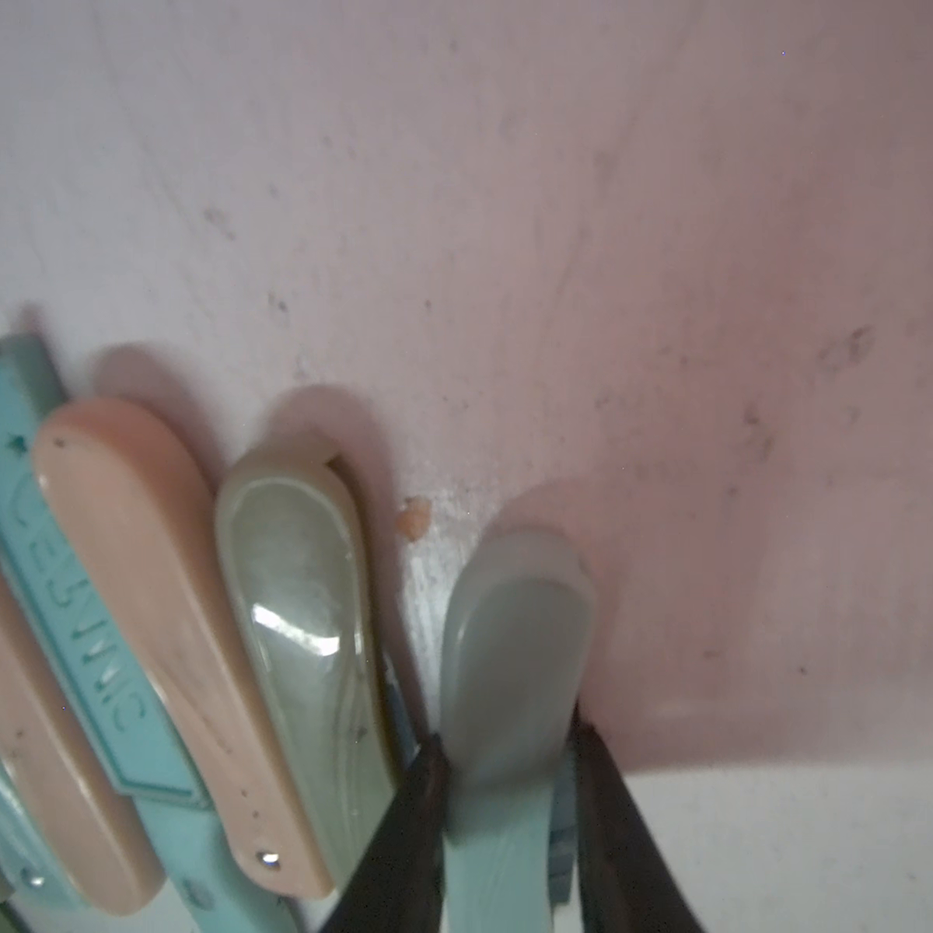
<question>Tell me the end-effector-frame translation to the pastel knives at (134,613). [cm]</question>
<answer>6.4 centimeters to the left, then 2.9 centimeters up, then 0.4 centimeters forward</answer>
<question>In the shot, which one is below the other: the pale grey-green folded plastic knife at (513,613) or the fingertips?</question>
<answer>The fingertips</answer>
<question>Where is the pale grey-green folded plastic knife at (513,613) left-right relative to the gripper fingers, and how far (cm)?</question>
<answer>0.2 centimeters to the left</answer>
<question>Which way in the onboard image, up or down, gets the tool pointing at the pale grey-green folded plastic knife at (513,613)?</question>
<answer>Up</answer>
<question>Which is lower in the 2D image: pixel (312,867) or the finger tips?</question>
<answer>Pixel (312,867)</answer>
